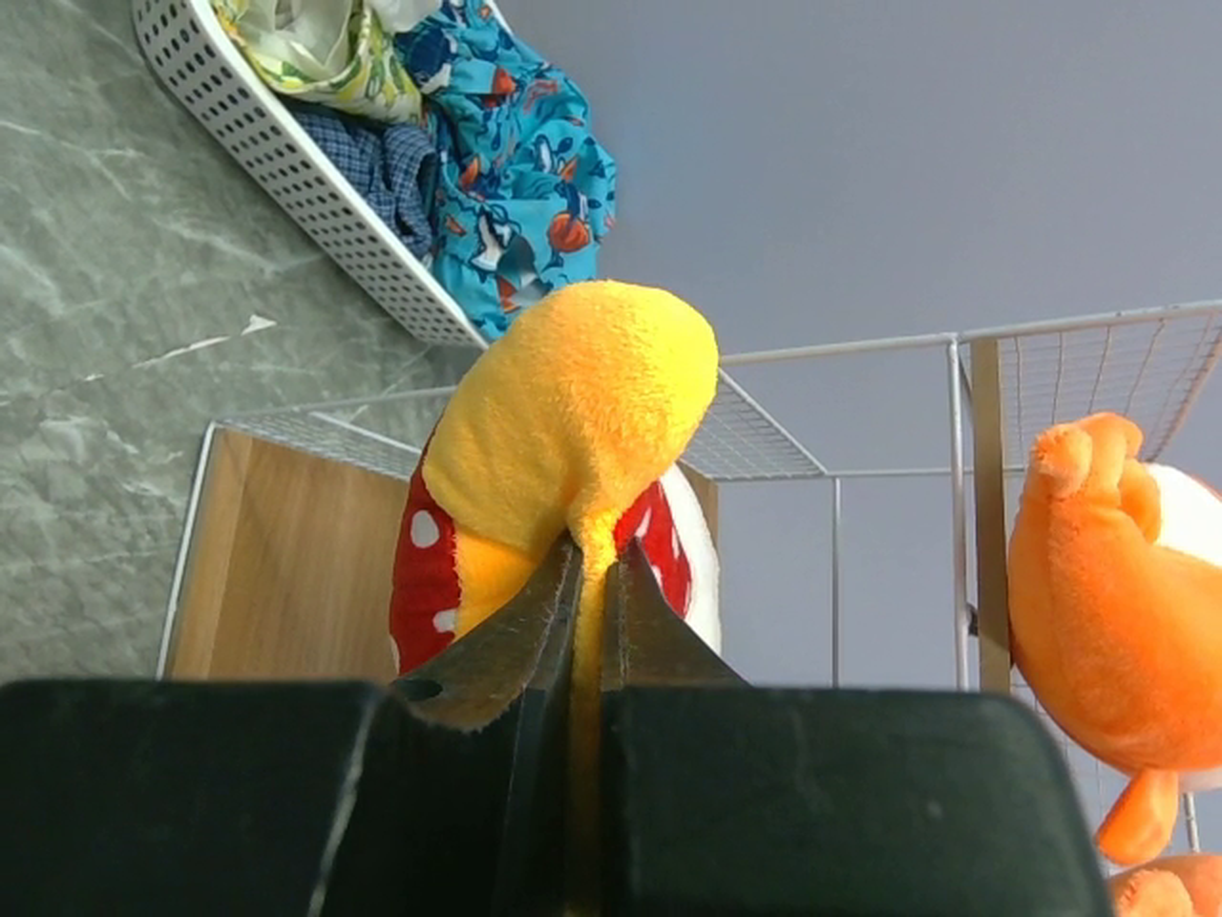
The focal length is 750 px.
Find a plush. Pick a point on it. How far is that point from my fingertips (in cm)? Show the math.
Where the fingertips would meet: pixel (598, 547), depth ≈ 14.9 cm
Plush: pixel (1117, 533), depth ≈ 19.9 cm
Forward = object depth - fingertip depth = 19.9 - 14.9 = 5.0 cm
Right of the fingertips ≈ 13.7 cm
Down from the fingertips ≈ 0.3 cm
Total distance = √(forward² + right² + down²) = √(5.0² + 13.7² + 0.3²) = 14.6 cm
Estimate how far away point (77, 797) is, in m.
0.031
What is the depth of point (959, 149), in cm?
53.8
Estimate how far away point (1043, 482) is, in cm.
20.2
